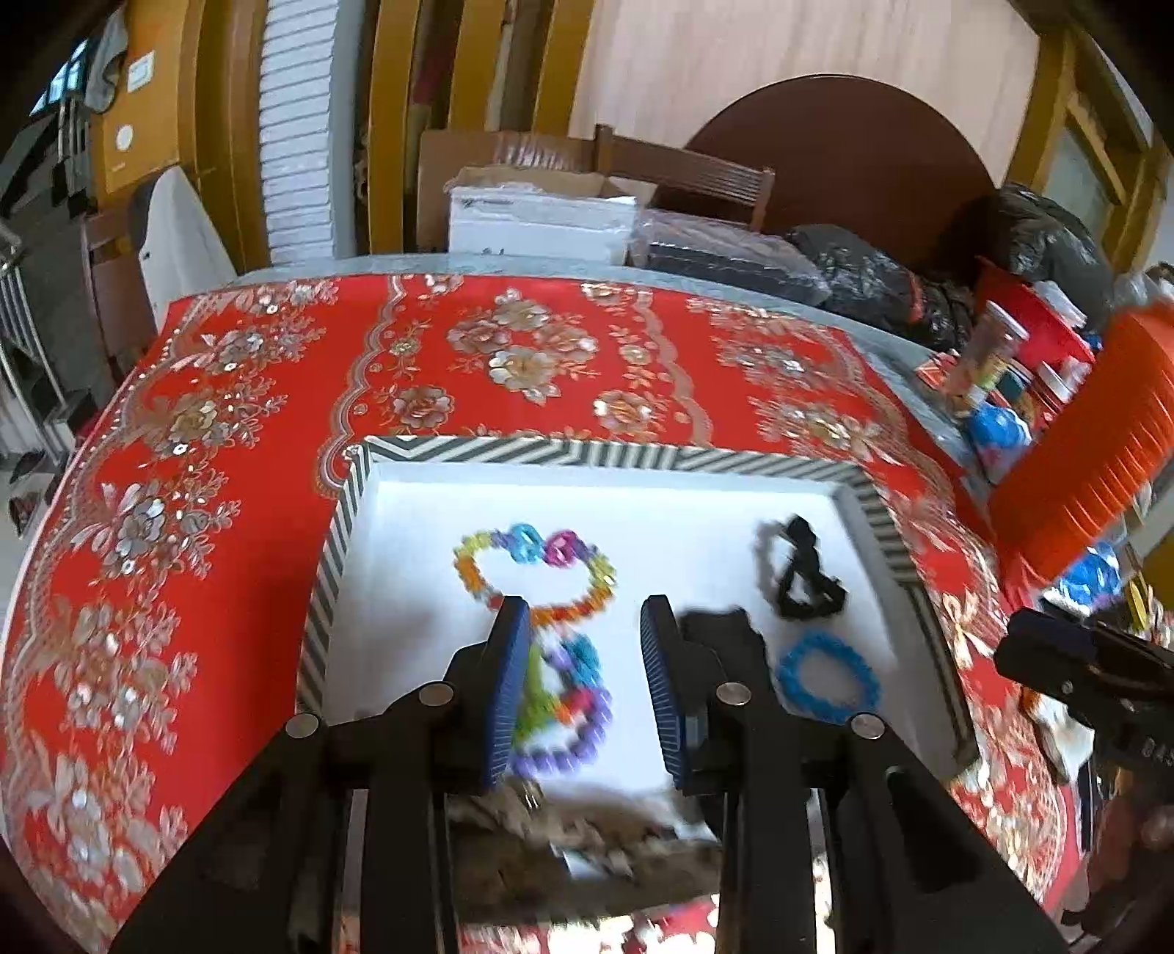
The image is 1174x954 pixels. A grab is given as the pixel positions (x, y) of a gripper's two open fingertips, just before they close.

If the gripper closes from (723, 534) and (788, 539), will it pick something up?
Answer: No

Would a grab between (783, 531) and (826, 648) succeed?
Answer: No

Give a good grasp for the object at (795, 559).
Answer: [[743, 578], [847, 583]]

